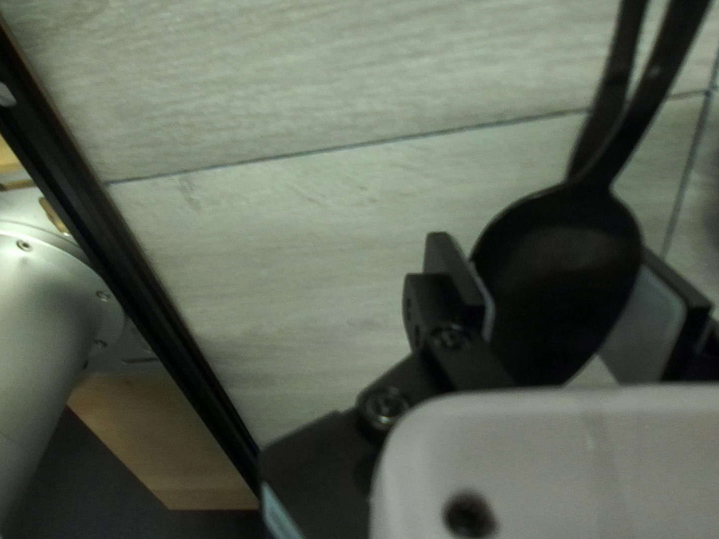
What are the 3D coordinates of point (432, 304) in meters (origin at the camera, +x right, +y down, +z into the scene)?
(0.018, 0.009, 0.137)

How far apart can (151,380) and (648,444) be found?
0.420 meters

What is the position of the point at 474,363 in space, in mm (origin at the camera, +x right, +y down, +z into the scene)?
(23, 19, 111)

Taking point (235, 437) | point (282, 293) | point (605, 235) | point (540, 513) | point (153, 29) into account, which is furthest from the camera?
point (235, 437)

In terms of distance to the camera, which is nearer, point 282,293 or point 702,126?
point 702,126

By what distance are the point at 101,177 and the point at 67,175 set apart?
0.065 ft

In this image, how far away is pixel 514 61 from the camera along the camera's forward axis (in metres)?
0.246

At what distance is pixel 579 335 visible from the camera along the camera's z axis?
147mm

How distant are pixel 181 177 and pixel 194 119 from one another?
1.54 inches

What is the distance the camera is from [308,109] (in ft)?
0.862

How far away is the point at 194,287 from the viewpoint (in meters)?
0.353

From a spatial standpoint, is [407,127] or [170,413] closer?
[407,127]

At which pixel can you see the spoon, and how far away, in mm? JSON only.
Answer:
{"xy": [566, 239], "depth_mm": 136}

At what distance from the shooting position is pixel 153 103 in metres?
0.260

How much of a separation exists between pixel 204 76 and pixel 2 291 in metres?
0.171

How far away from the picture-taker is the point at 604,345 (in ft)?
0.499

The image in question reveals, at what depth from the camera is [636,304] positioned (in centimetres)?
13.9

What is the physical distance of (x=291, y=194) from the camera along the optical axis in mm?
298
